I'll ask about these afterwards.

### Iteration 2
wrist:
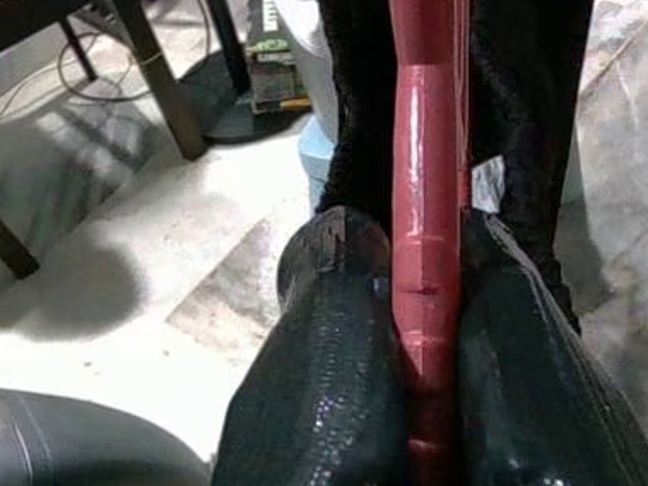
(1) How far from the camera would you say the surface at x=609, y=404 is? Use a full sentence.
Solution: The surface at x=609, y=404 appears at a camera distance of 6.3 centimeters.
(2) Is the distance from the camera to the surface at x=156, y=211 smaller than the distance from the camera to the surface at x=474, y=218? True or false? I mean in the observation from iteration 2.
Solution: False.

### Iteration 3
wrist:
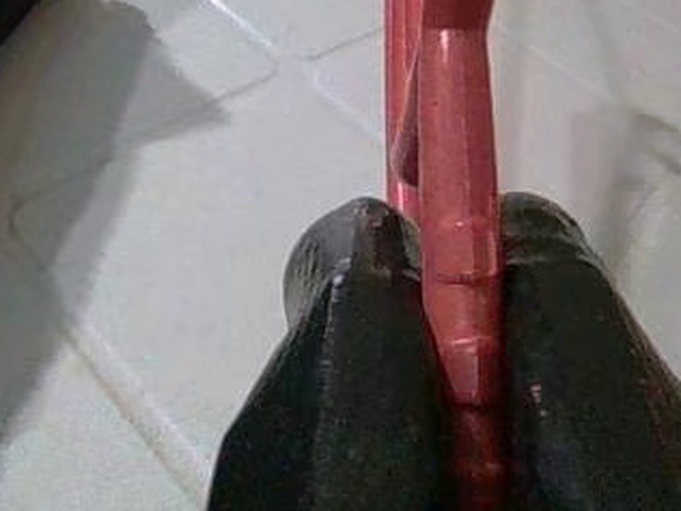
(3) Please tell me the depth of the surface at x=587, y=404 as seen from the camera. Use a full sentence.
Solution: The camera is separated from the surface at x=587, y=404 by 6.2 centimeters.

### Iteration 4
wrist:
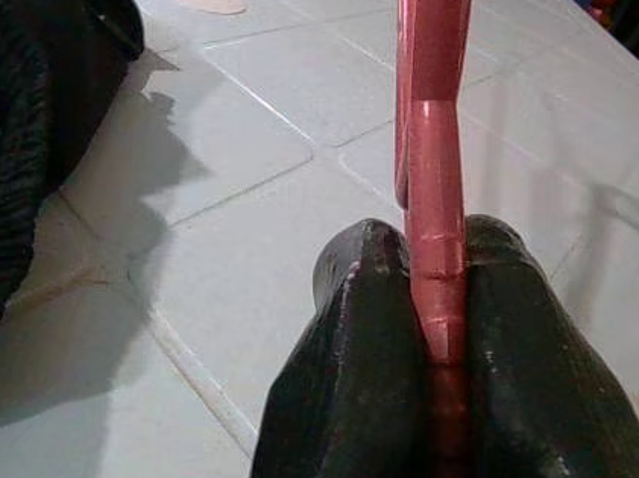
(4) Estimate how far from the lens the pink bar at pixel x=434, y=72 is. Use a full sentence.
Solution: The pink bar at pixel x=434, y=72 has a depth from the camera of 8.0 centimeters.
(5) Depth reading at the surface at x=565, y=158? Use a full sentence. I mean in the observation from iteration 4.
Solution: The distance from the camera to the surface at x=565, y=158 comes out to 31.9 centimeters.

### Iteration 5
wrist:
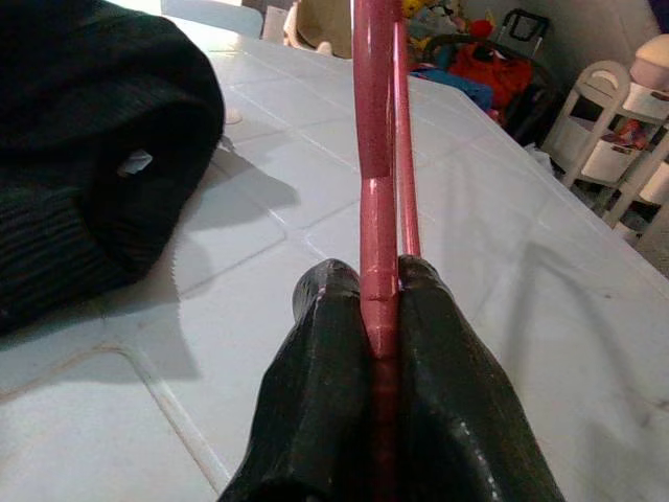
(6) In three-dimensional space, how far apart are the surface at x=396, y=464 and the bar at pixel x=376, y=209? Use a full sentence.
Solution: The segment joining the surface at x=396, y=464 and the bar at pixel x=376, y=209 has a length of 4.3 centimeters.
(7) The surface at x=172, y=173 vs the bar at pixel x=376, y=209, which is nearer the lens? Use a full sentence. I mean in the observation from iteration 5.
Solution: Between the surface at x=172, y=173 and the bar at pixel x=376, y=209, the lens is nearest to the bar at pixel x=376, y=209.

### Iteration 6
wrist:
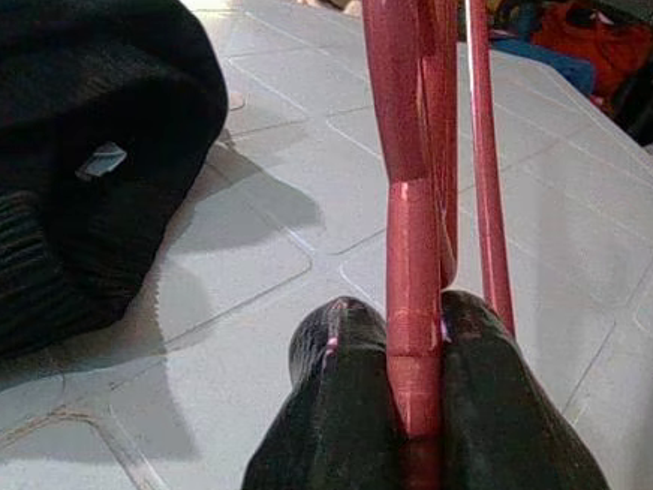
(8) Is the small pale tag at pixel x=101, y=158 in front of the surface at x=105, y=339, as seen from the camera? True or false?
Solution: False.
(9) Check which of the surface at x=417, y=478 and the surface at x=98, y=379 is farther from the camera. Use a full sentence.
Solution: In terms of distance to the camera, between the surface at x=417, y=478 and the surface at x=98, y=379 the larger belongs to the surface at x=98, y=379.
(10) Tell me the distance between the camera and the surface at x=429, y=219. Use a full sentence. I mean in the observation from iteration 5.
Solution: The surface at x=429, y=219 lies at roughly 29.9 centimeters from the camera.
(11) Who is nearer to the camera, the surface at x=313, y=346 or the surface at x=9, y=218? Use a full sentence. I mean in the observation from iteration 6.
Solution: Comparing how far the surface at x=313, y=346 and the surface at x=9, y=218 are from the camera, the nearer is the surface at x=313, y=346.
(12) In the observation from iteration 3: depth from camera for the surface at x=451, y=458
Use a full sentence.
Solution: The image puts the surface at x=451, y=458 at a depth of 6.6 centimeters.
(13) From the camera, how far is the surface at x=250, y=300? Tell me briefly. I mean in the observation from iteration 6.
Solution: The camera depth at the surface at x=250, y=300 is 20.6 centimeters.
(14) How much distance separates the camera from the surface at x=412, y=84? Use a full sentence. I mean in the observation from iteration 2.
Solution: The camera is separated from the surface at x=412, y=84 by 7.8 centimeters.
